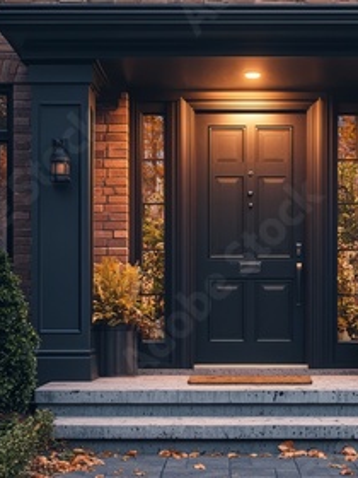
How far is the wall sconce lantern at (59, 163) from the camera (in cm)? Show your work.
Edge pixels: (60, 139), (60, 182)
True span ≈ 39.4 cm
Span in pixels = 182 - 139 = 43 px
Focal length ≈ 870 px
Depth = focal length × true span / span in pixels = 870 × 39.4 / 43 = 797.2 cm
